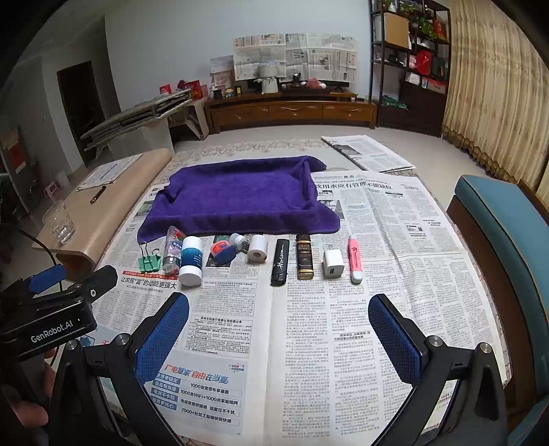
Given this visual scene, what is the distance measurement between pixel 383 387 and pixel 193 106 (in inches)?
92.65

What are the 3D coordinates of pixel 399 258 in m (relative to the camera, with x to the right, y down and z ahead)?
(0.195, 0.039, 0.299)

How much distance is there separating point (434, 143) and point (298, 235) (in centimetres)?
251.8

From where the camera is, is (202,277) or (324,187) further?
(324,187)

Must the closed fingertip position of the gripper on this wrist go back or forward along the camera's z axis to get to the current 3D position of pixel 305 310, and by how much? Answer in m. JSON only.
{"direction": "forward", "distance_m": 0.131}

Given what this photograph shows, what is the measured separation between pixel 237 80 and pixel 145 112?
1153 millimetres

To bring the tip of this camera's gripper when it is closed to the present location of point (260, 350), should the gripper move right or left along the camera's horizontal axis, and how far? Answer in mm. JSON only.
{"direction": "left", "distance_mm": 23}

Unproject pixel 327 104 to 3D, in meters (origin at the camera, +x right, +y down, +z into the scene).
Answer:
(0.495, -1.323, 1.827)

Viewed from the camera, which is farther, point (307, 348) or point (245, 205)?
point (245, 205)

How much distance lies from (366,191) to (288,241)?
0.220m

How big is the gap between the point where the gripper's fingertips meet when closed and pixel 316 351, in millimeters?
144

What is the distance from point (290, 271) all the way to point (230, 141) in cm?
185.6

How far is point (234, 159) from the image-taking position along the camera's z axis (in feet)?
1.937

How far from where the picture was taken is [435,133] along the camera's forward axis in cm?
193.6

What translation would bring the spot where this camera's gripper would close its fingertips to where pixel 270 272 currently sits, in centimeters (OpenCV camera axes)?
(-1.3, 2.0, 17.6)

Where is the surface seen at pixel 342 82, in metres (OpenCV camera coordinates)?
(0.680, -1.628, 1.755)

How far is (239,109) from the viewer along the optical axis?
1879mm

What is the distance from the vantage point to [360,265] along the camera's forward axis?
29.0 cm

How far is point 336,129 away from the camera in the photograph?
1905mm

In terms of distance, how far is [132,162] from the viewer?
1.902 ft

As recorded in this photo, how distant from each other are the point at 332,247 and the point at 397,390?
23.7cm

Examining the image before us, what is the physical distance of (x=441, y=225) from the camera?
34.6 centimetres

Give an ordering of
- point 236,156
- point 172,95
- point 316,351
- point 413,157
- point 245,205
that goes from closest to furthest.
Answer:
point 316,351 → point 245,205 → point 236,156 → point 172,95 → point 413,157

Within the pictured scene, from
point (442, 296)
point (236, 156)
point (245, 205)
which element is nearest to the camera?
point (442, 296)

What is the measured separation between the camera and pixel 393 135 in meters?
1.839

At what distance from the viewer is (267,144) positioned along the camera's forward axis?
2.125ft
